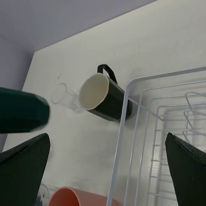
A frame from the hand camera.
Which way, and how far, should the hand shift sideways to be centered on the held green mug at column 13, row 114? Left by 17.2 cm.
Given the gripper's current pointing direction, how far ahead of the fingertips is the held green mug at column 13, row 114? 14.5 cm.
